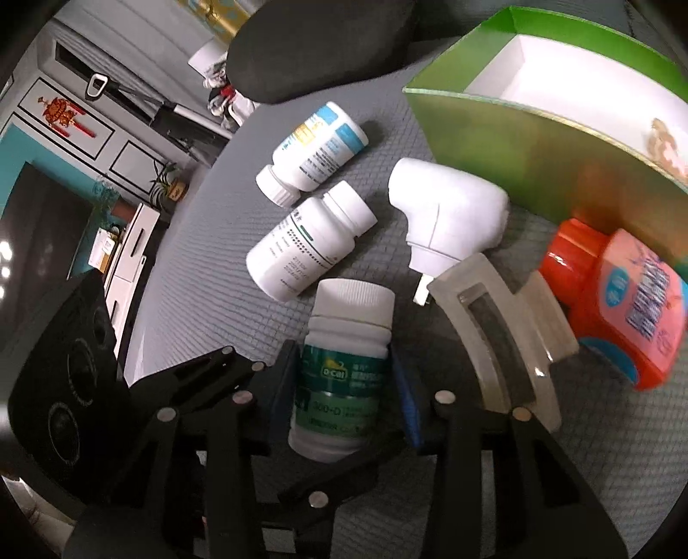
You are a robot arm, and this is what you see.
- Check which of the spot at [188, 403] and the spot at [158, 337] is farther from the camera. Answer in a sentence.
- The spot at [158, 337] is more distant.
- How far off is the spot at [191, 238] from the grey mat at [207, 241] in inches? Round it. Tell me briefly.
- Roughly 2 inches.
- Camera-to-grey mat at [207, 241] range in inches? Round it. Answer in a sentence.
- That's 12 inches.
